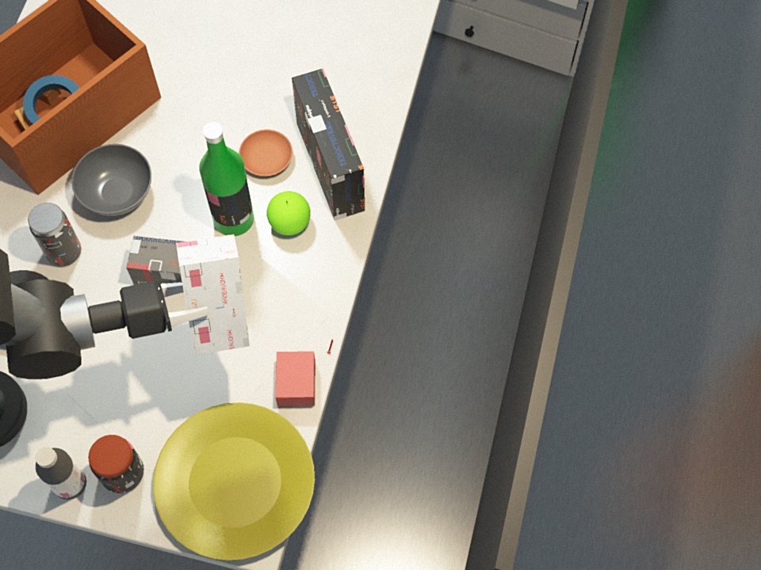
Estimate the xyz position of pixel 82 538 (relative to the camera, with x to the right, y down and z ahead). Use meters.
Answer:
(-0.718, 0.613, 2.855)

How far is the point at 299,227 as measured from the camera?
2.10 m

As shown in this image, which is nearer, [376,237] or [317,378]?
[317,378]

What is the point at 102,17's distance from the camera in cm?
215.1

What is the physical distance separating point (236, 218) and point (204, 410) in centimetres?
34.6

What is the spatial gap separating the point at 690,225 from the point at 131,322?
1.93 metres

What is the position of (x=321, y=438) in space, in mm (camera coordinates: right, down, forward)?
(-148, 383, 2960)

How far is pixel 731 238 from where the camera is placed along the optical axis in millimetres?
3193

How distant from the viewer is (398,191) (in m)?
3.25

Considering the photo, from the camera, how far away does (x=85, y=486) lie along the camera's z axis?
6.395 ft

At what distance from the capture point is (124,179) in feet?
7.18

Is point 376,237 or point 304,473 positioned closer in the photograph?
point 304,473

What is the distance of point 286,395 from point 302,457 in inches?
4.21

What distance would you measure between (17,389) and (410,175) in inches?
60.44

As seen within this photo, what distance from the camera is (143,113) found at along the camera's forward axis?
7.389ft

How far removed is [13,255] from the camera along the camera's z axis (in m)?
2.13

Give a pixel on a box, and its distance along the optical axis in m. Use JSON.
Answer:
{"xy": [295, 378], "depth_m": 1.984}

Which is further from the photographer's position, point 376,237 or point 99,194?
point 376,237
